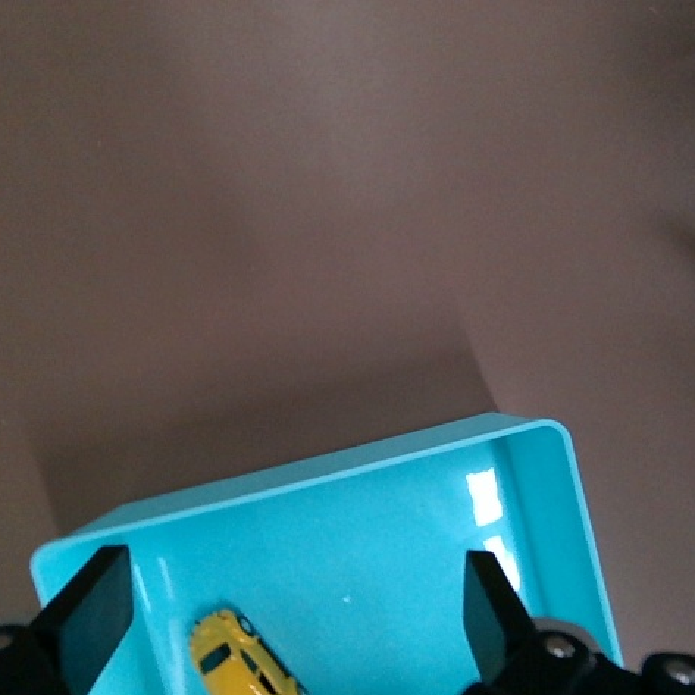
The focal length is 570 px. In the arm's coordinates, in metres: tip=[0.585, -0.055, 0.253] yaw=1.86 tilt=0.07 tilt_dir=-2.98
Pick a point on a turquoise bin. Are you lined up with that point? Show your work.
Turquoise bin: pixel (338, 547)
Spot straight below the gripper: (319, 420)
Error right in the picture ≈ 0.013 m
Error up in the picture ≈ -0.096 m
Picture right, in the arm's axes = (cos(yaw), sin(yaw)) = (cos(1.86), sin(1.86)) = (-0.285, 0.958)
Picture up, in the arm's axes = (-sin(yaw), cos(yaw)) = (-0.958, -0.285)
Move = error right × picture right + error up × picture up = 0.013 × (-0.285, 0.958) + (-0.096) × (-0.958, -0.285) = (0.088, 0.040) m
Target = tip + move = (0.585, -0.055) + (0.088, 0.040) = (0.673, -0.015) m
Length of the move = √(0.088² + 0.040²) = 0.097 m
Lined up (within 0.02 m)? 0.097 ≥ 0.02, so no
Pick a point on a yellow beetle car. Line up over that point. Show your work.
Yellow beetle car: pixel (240, 669)
Spot straight below the gripper: (319, 420)
Error right in the picture ≈ -0.057 m
Error up in the picture ≈ -0.167 m
Picture right, in the arm's axes = (cos(yaw), sin(yaw)) = (cos(1.86), sin(1.86)) = (-0.285, 0.958)
Picture up, in the arm's axes = (-sin(yaw), cos(yaw)) = (-0.958, -0.285)
Move = error right × picture right + error up × picture up = -0.057 × (-0.285, 0.958) + (-0.167) × (-0.958, -0.285) = (0.176, -0.007) m
Target = tip + move = (0.585, -0.055) + (0.176, -0.007) = (0.761, -0.062) m
Length of the move = √(0.176² + (-0.007)²) = 0.176 m
Already lined up (within 0.02 m)? 0.176 ≥ 0.02, so no
